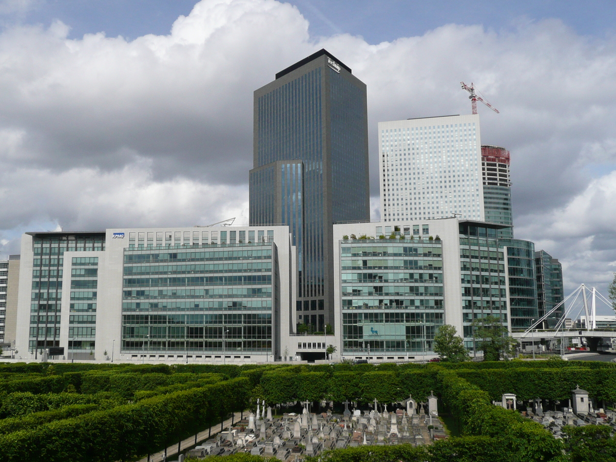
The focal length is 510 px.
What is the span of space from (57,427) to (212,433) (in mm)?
27243

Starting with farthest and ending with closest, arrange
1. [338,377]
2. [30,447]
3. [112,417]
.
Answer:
[338,377]
[112,417]
[30,447]

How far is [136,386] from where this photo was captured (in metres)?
70.6

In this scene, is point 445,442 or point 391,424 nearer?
point 445,442

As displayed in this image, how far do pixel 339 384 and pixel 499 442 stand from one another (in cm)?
3453

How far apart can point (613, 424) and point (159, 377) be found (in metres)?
56.7

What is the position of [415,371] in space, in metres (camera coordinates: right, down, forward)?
(15.54, 20.47, 75.57)

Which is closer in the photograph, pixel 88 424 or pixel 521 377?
pixel 88 424

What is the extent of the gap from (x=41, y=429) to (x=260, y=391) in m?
38.8

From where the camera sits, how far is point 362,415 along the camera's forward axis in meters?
69.1

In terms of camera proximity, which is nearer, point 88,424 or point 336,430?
point 88,424

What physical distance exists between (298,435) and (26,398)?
97.5 feet

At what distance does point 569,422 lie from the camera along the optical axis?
62.5 metres

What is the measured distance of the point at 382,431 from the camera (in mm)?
57143

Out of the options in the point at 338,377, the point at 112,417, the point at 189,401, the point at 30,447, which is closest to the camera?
the point at 30,447

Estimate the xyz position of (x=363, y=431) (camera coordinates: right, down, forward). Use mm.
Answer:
(6030, 22122, 56617)

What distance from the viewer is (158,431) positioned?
45.2 m

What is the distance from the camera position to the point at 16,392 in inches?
2170

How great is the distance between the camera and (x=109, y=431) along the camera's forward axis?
131 feet

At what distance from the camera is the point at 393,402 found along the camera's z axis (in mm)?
71728

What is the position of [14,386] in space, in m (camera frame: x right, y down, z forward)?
(-37.84, 20.08, 63.07)

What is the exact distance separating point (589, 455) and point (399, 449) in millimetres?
13662

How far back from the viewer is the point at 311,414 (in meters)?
69.6
